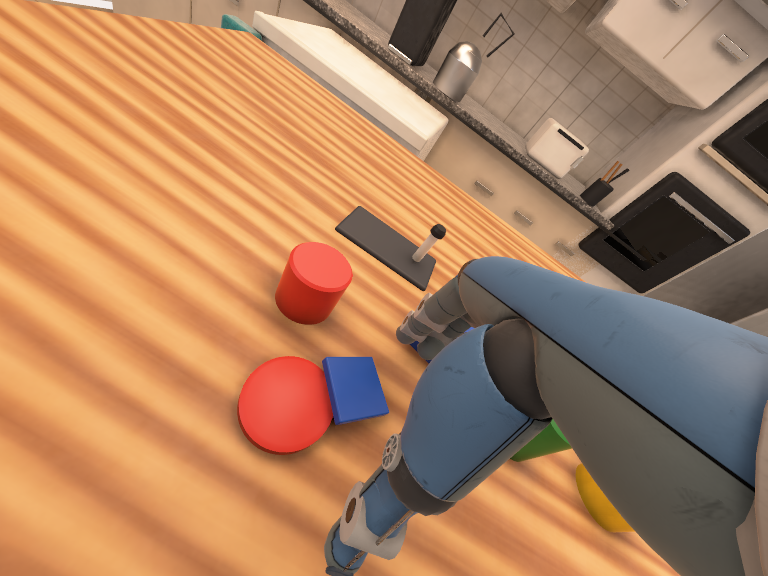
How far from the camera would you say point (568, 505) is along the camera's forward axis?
35.6cm

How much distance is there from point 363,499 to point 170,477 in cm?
14.9

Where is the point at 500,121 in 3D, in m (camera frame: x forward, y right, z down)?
(2.384, 0.965, -1.379)

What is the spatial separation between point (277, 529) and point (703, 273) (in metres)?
2.884

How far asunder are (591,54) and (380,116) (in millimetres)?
1804

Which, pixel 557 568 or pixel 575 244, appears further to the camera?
pixel 575 244

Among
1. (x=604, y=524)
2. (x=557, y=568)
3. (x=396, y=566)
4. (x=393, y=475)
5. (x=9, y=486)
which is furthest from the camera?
(x=604, y=524)

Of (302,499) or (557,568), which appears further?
(557,568)

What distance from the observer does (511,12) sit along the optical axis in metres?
2.039

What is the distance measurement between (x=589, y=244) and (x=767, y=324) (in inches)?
37.60

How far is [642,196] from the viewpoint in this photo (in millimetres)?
1834

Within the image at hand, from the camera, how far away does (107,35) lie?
19.07 inches

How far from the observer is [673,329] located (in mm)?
71

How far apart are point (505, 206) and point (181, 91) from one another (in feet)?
6.930

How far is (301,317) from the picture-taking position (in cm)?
32.0

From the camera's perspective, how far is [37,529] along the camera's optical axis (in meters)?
0.165

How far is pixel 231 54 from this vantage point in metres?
0.673

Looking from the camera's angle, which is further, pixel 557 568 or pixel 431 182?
pixel 431 182

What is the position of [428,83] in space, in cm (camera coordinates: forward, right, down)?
(182.2, 28.2, -129.5)

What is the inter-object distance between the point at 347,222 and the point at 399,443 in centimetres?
39.2

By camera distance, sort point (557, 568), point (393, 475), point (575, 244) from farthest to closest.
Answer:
point (575, 244) > point (557, 568) > point (393, 475)

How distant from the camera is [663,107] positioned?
2065 millimetres

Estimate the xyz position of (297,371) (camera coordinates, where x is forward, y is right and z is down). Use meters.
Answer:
(0.280, -0.084, 0.081)
